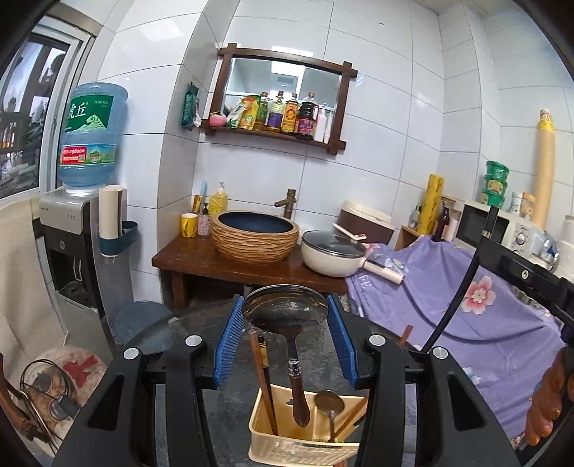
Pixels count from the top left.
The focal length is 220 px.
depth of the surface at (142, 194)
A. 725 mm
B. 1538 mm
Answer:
A. 725 mm
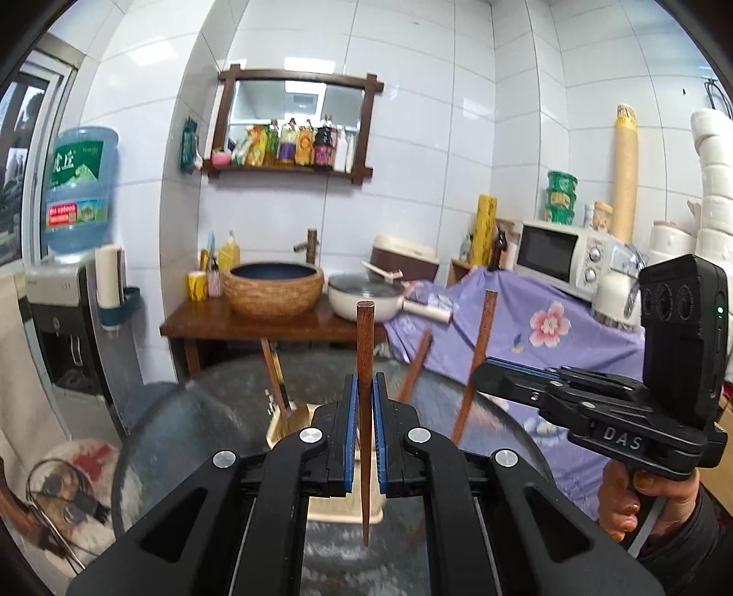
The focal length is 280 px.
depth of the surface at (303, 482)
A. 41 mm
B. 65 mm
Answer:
B. 65 mm
